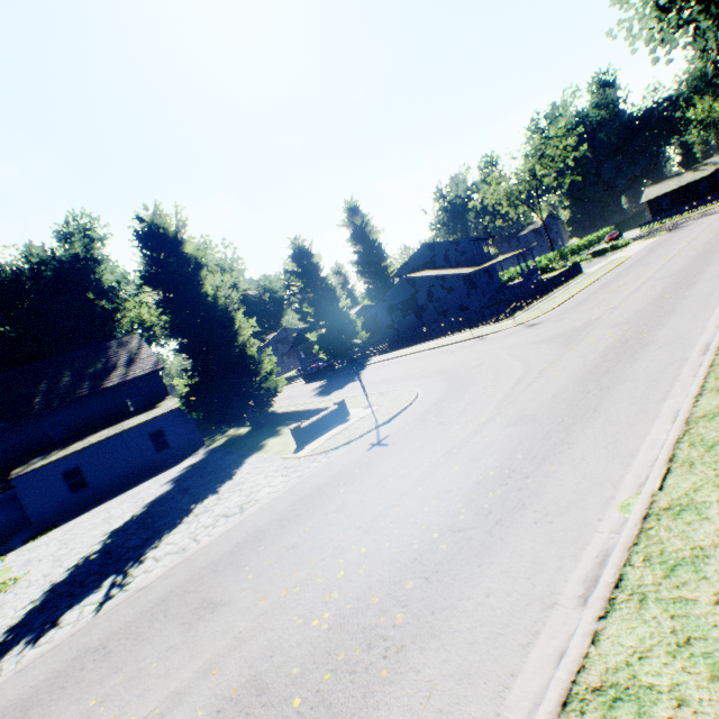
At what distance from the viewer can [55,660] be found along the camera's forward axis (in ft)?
23.9

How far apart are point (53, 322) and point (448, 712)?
43991 mm

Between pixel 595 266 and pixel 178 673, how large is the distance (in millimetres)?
42113

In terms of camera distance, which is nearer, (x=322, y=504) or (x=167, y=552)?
(x=322, y=504)

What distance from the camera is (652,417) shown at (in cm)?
711

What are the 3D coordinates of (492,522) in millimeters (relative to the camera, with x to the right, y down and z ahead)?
(2226, 2733, 6012)

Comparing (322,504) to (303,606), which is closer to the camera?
(303,606)

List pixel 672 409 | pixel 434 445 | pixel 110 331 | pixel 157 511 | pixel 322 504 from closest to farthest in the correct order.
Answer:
1. pixel 672 409
2. pixel 322 504
3. pixel 434 445
4. pixel 157 511
5. pixel 110 331

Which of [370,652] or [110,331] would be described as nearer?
[370,652]

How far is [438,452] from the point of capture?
372 inches

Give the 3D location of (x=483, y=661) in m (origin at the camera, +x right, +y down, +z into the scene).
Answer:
(1.36, 3.31, 3.95)

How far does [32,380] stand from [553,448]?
36.2 meters

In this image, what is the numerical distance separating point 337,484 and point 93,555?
9819mm

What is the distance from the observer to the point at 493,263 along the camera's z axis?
3797cm

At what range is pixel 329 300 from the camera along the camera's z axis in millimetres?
40719

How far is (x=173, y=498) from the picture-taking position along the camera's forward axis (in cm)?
1588

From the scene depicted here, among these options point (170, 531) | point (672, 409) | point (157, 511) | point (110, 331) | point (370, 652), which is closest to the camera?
point (370, 652)

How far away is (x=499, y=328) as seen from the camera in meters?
23.5

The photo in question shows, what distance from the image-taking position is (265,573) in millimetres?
7254

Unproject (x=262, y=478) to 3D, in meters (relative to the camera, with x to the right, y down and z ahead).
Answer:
(-3.61, 4.40, 13.34)

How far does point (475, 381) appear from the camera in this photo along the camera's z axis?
1433 centimetres

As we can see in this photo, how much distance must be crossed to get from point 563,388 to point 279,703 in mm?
9557

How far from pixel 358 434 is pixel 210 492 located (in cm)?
651
